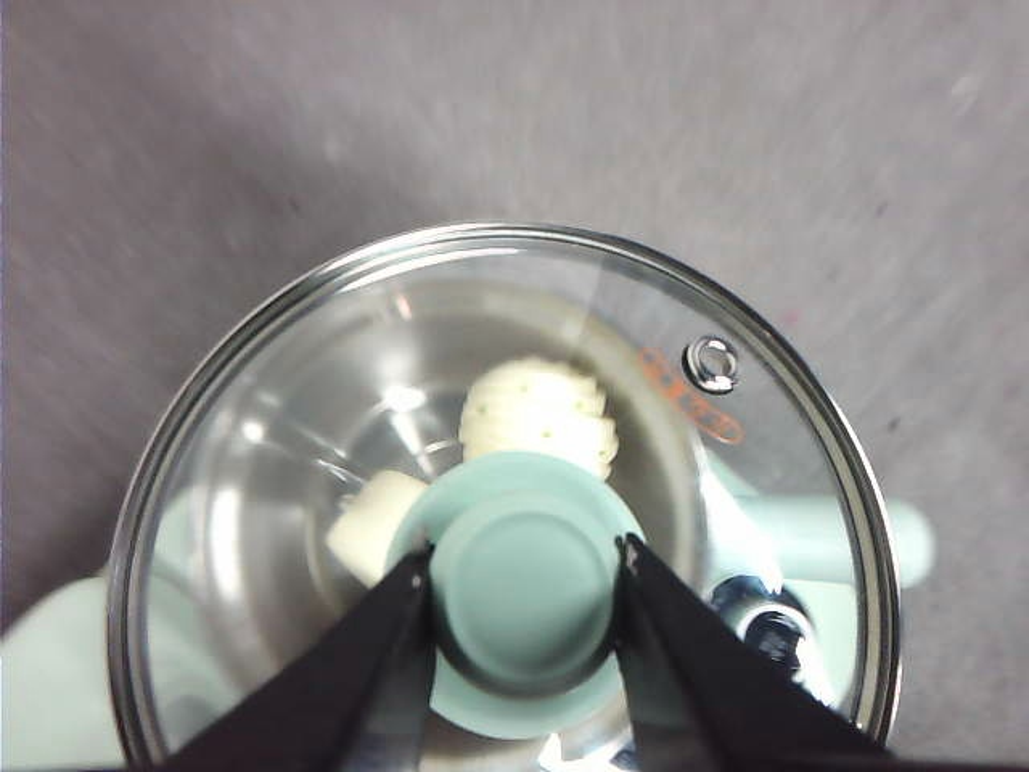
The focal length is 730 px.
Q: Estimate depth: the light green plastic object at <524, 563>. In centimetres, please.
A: About 10.5 centimetres
